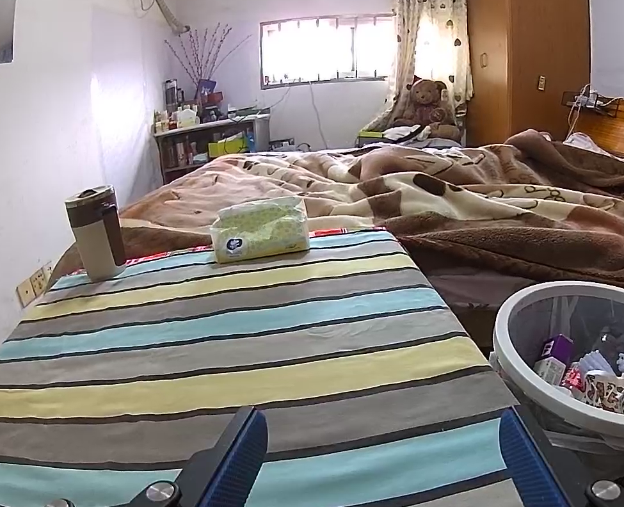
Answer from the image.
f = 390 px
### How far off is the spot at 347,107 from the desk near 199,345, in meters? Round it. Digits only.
2.67

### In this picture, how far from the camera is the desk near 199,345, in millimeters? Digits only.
362

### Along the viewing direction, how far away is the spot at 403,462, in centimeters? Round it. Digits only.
21

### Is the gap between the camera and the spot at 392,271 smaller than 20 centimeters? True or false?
false

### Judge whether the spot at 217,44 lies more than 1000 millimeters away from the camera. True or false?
true

